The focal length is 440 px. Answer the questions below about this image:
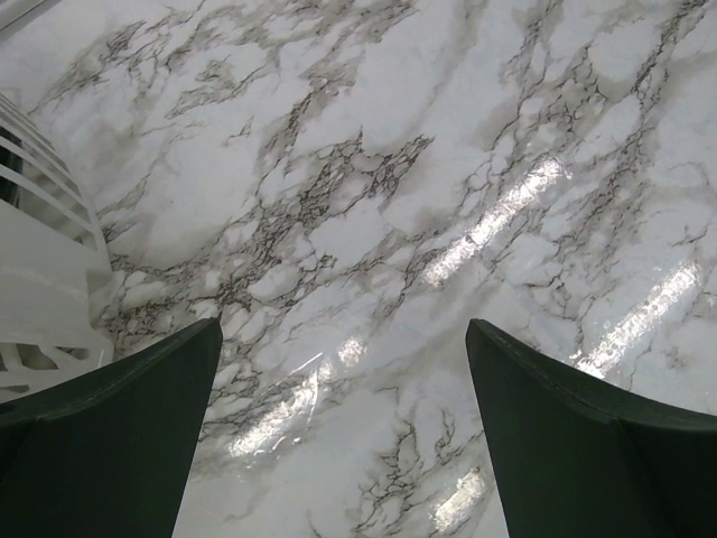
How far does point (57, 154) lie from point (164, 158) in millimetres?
78

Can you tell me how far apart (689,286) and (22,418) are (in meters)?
0.375

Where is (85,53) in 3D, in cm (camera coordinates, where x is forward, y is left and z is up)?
(38.2, 24.3, 19.5)

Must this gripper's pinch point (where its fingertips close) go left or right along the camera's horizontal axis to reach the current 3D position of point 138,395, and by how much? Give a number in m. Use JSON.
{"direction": "left", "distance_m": 0.042}

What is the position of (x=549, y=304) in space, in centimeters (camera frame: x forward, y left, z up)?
(31.3, -13.5, -2.1)

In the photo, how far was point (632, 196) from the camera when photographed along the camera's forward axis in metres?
0.326

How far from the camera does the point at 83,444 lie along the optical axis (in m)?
0.077

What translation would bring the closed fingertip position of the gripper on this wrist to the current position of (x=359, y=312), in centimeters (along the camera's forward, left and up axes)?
(17.1, -0.5, -0.9)

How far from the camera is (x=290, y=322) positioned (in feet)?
1.056

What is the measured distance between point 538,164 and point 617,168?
0.060 m

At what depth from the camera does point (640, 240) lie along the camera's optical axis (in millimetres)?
318

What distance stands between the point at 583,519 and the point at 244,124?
1.157 feet

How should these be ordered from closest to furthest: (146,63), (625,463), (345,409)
1. (625,463)
2. (345,409)
3. (146,63)

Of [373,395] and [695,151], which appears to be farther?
[695,151]

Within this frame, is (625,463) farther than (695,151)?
No

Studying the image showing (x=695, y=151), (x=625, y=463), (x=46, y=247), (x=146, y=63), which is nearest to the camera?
(x=625, y=463)

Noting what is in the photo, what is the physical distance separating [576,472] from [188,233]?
0.323m

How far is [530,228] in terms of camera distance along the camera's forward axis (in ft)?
1.067

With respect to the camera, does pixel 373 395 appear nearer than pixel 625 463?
No

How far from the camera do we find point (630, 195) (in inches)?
12.82

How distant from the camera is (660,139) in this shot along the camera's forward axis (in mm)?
333

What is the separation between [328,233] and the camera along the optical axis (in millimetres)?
334

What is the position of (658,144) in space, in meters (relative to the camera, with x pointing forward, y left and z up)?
(0.333, -0.228, 0.100)

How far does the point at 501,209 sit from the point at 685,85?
7.07 inches

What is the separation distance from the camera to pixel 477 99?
1.147ft

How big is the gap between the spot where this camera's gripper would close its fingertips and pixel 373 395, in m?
0.172

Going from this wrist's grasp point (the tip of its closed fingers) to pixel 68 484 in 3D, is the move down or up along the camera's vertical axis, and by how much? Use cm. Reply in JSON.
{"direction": "down", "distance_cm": 1.7}
